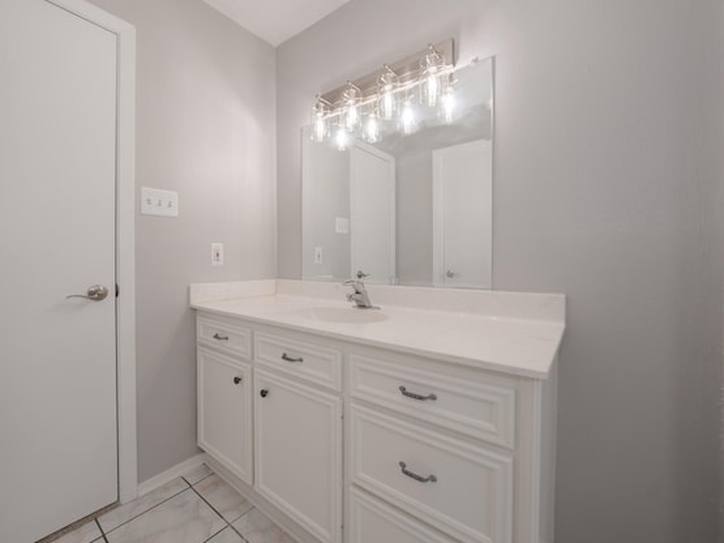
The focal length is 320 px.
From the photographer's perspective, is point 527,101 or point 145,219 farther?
point 145,219

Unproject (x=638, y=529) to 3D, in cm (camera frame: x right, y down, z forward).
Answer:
(87, 81, 105)

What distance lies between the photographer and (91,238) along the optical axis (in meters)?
1.27

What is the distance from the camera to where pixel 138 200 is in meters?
1.40

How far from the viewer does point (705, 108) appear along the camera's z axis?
3.08ft

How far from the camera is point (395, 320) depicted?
1.29 m

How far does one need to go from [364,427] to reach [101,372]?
1147 millimetres

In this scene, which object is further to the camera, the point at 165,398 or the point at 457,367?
the point at 165,398

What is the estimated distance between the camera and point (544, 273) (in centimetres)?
118

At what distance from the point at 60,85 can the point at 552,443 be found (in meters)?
2.17

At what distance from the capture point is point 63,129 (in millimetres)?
1189

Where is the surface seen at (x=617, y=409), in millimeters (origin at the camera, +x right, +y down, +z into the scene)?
(824, 445, 1072)

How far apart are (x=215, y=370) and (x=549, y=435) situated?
1.35 meters

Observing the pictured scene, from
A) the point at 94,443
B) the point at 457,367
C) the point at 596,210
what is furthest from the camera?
the point at 94,443

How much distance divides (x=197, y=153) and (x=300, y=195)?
22.7 inches

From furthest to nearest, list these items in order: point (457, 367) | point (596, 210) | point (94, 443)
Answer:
1. point (94, 443)
2. point (596, 210)
3. point (457, 367)

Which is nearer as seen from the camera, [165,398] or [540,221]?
[540,221]

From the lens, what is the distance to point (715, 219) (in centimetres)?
94

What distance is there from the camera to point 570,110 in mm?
1122

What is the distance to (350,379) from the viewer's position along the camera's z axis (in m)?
1.00

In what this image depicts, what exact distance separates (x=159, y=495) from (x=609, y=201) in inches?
84.6

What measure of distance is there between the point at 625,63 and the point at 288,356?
4.82 feet

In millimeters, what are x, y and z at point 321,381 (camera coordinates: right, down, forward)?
(-137, 367, 1076)
